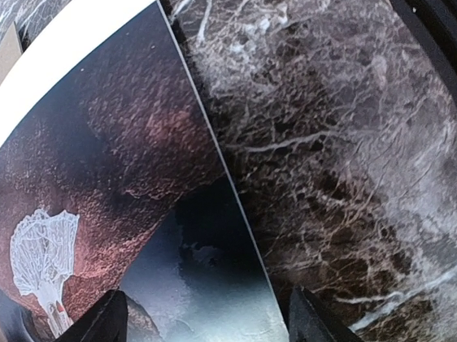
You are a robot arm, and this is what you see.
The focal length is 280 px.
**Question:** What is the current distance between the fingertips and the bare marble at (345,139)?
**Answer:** It measures 7.8 cm.

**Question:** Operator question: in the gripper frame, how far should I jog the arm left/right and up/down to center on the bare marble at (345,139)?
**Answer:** It's 4.8 cm to the right and 5.7 cm up.

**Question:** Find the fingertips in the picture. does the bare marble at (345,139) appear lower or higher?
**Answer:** In the picture, the bare marble at (345,139) appears higher than the fingertips.

